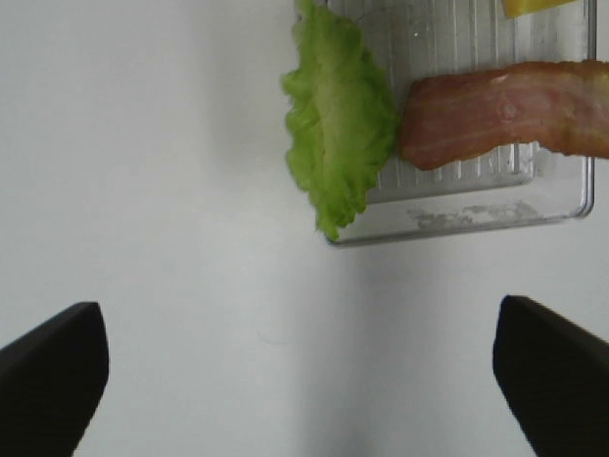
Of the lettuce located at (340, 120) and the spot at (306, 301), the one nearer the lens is the lettuce located at (340, 120).
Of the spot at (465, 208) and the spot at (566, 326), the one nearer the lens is the spot at (566, 326).
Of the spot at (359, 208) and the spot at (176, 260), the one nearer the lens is the spot at (359, 208).
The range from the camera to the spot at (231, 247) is 288 millimeters.
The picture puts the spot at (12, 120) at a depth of 269 millimeters.
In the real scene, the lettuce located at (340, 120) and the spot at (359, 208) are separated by 47 millimeters, point to point.
